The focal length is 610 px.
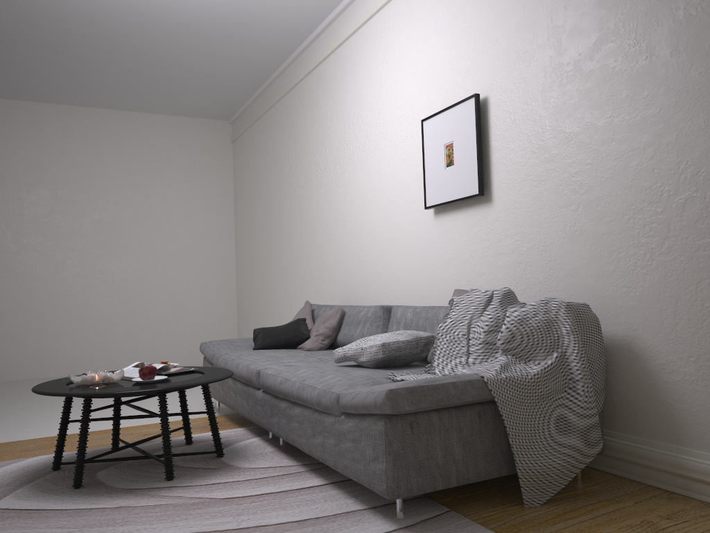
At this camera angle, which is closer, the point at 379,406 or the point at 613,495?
the point at 379,406

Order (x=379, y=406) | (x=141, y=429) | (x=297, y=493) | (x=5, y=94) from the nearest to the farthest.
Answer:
(x=379, y=406), (x=297, y=493), (x=141, y=429), (x=5, y=94)

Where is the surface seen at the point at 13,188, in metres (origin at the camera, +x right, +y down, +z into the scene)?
(-4.20, -0.90, 7.04)

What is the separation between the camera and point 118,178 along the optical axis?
24.8 ft

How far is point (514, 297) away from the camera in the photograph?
2745 mm

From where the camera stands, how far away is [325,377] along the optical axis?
2.84 m

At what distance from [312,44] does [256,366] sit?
11.1ft

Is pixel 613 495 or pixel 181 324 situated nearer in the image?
pixel 613 495

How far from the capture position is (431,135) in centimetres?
383

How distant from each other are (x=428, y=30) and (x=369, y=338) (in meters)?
2.08

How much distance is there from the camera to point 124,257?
24.8 feet

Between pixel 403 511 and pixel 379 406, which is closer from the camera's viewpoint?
pixel 379 406

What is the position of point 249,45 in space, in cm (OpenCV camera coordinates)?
(-123, -209, 581)

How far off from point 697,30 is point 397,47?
7.74ft

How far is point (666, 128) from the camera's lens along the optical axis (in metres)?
2.44

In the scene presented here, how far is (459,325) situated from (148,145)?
621 centimetres

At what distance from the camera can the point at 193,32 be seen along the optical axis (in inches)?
215

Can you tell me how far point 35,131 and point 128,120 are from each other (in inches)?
41.0

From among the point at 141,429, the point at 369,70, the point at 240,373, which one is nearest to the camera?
the point at 240,373

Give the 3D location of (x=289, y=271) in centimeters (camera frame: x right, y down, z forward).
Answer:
(-93, 4, 635)

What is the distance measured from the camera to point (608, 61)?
2695 millimetres

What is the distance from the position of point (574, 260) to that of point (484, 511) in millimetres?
1232

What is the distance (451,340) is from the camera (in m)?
2.80
